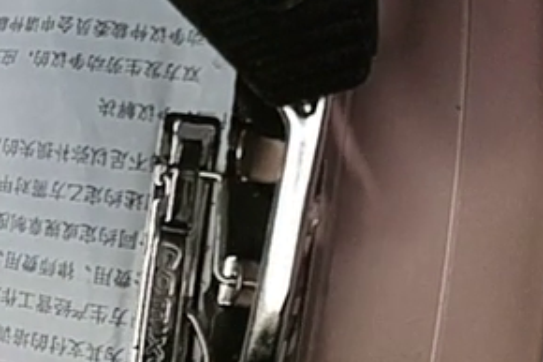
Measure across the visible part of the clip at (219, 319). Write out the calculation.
Physical span ≈ 2.7 cm
Edge pixels: (139, 309), (297, 330)
Span in pixels = √((297 − 139)² + (330 − 309)²) = 159 px
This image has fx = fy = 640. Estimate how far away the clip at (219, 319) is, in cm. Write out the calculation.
Distance = focal length × physical span ÷ span in pixels = 640 × 2.7 ÷ 159 = 10.9 cm
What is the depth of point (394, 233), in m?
0.108
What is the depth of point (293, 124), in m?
0.109
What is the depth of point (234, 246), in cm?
10.7
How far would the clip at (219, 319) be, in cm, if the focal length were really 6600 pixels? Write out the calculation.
Distance = focal length × physical span ÷ span in pixels = 6600 × 2.7 ÷ 159 = 112.1 cm
